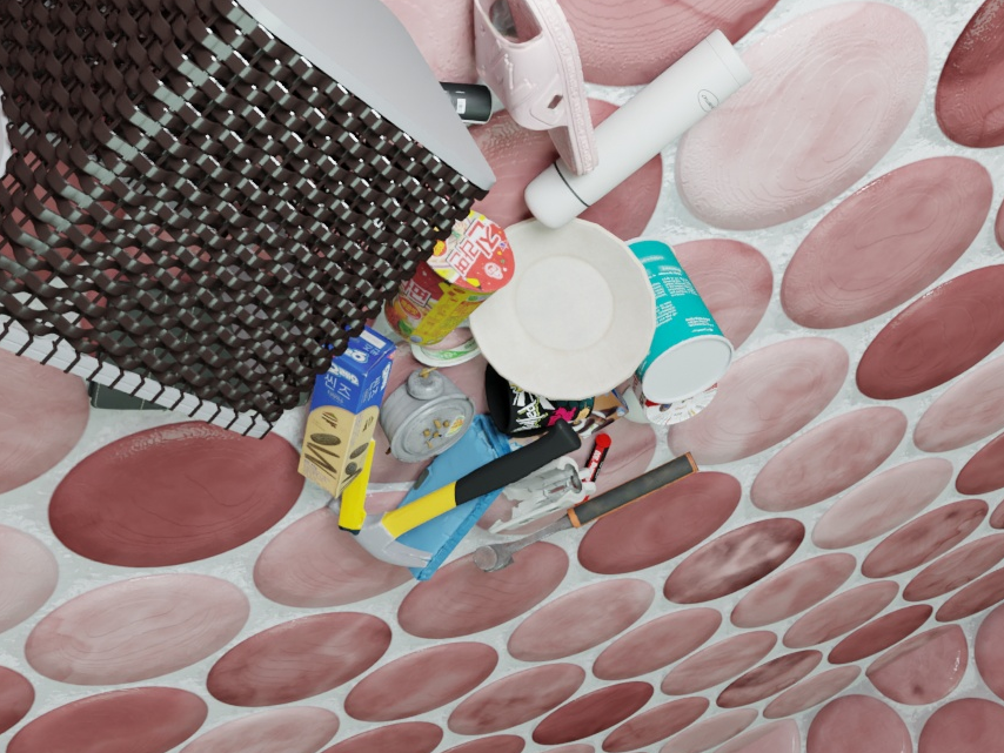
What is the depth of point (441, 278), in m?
0.947
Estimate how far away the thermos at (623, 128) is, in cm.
95.9
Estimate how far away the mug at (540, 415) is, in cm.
120.2
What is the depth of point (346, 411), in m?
1.074
